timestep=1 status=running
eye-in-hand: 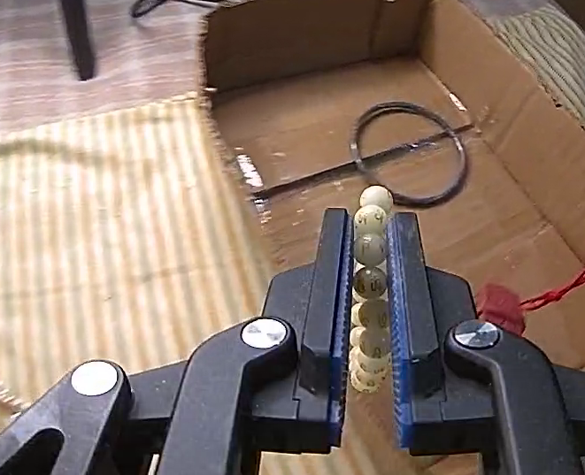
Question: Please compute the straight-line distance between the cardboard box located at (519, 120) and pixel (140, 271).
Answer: 22.5 centimeters.

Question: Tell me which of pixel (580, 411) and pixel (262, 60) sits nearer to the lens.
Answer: Pixel (580, 411).

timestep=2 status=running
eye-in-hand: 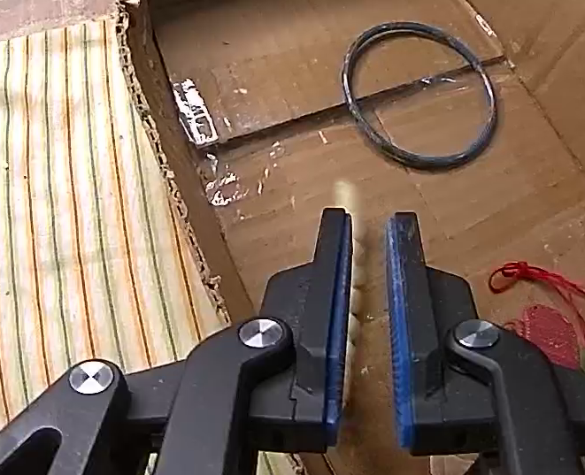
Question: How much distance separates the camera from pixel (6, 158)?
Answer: 19.7 centimeters.

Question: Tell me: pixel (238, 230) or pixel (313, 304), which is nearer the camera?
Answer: Pixel (313, 304).

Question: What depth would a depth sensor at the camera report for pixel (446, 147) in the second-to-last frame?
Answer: 31.6 centimeters.

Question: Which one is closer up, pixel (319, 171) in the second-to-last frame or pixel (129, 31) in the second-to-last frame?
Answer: Pixel (319, 171) in the second-to-last frame.

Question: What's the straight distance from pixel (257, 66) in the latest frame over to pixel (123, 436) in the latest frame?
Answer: 17.4 centimeters.

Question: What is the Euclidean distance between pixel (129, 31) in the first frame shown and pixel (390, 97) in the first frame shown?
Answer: 18.9 centimeters.

